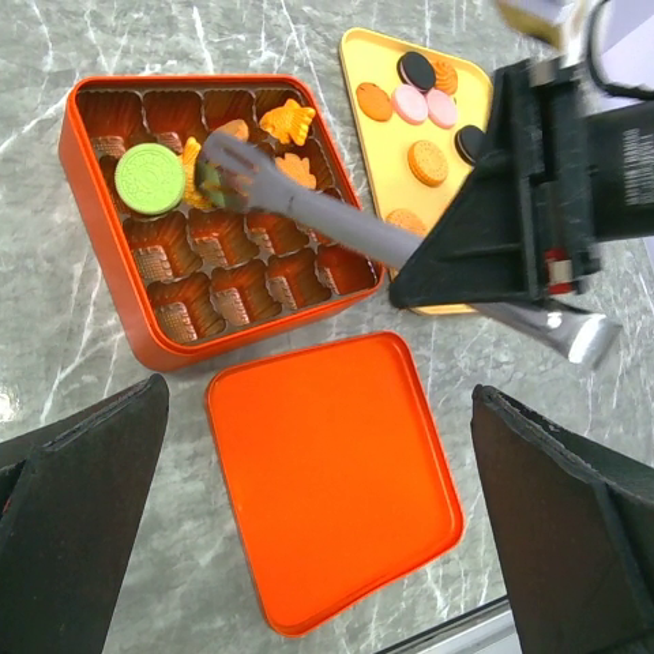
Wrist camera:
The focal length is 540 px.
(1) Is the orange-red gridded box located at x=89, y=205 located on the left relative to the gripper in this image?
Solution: yep
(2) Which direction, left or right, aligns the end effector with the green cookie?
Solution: left
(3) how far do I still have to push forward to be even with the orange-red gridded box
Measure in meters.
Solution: 0.192
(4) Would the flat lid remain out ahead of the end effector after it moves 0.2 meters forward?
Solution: nope
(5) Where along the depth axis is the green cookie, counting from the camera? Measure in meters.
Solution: 0.333
